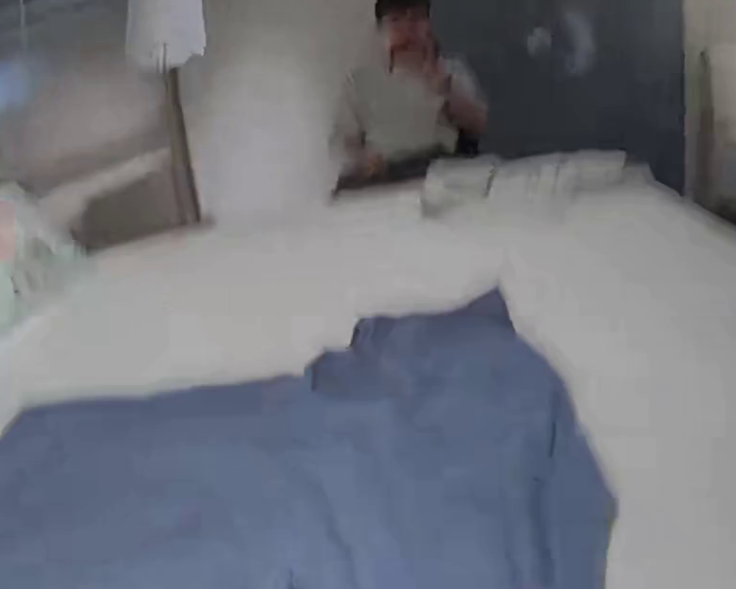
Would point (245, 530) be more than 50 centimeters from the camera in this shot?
No.

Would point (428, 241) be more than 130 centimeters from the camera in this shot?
No.

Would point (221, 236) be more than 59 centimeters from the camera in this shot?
Yes.

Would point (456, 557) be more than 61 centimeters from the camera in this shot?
No.

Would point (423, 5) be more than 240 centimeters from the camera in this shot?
No.

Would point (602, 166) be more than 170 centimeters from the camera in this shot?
No.

